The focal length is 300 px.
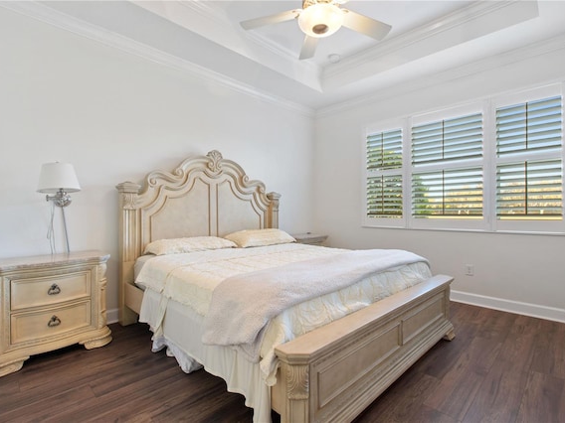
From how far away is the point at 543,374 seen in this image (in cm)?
208

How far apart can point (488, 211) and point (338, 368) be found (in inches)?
114

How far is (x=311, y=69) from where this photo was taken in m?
4.10

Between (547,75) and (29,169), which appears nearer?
(29,169)

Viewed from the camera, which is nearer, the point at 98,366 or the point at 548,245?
the point at 98,366

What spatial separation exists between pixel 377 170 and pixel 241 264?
9.20 feet

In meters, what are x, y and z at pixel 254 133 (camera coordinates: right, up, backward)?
(-0.40, 1.10, -4.27)

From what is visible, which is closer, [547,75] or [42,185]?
[42,185]

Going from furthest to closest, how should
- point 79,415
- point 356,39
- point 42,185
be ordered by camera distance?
point 356,39 > point 42,185 > point 79,415

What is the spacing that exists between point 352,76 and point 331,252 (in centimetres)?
241

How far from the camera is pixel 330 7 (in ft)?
6.78

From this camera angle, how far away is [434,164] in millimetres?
3841

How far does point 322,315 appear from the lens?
165 centimetres

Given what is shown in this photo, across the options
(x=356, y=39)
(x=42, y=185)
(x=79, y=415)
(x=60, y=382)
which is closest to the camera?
(x=79, y=415)

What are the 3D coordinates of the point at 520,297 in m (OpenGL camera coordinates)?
(2.51, -0.91, -3.26)

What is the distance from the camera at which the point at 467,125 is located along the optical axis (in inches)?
142

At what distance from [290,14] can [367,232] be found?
3.11 meters

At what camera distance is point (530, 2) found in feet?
8.73

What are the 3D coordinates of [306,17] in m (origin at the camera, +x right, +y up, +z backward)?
(0.17, 1.34, -2.11)

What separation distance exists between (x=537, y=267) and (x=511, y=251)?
0.84 feet

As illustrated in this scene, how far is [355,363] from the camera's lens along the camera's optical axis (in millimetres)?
1618

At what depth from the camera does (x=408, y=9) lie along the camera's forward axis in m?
3.01

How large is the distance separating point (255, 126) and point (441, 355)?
134 inches
